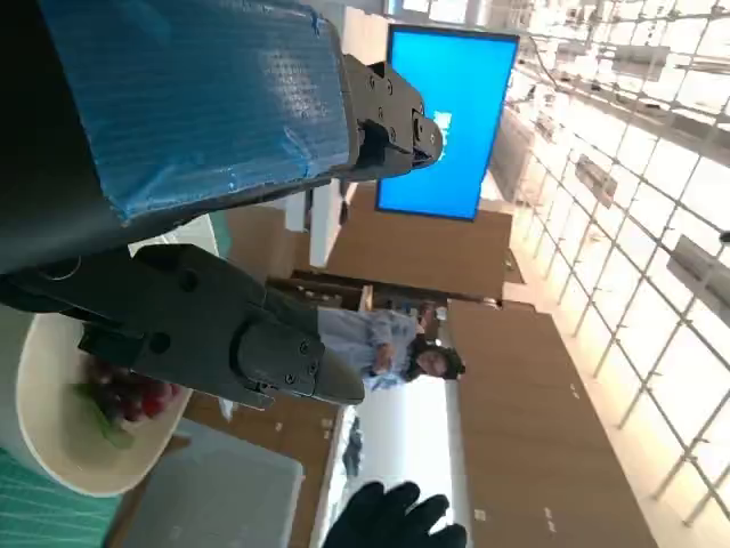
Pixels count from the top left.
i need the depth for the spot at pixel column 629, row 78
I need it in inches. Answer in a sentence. The z-distance from the camera to the spot at pixel column 629, row 78 is 148.3 inches.
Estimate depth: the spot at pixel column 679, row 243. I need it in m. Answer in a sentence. Along the camera's viewing axis, the spot at pixel column 679, row 243 is 2.915 metres out.
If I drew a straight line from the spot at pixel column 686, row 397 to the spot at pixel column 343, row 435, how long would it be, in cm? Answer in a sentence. Measured point to point, the spot at pixel column 686, row 397 and the spot at pixel column 343, row 435 are 208.8 centimetres apart.
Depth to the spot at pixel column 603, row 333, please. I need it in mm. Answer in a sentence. In this image, the depth of the spot at pixel column 603, row 333 is roughly 3518 millimetres.
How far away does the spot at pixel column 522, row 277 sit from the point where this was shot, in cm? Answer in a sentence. The spot at pixel column 522, row 277 lies at roughly 435.8 centimetres from the camera.
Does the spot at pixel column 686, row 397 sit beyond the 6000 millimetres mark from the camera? No
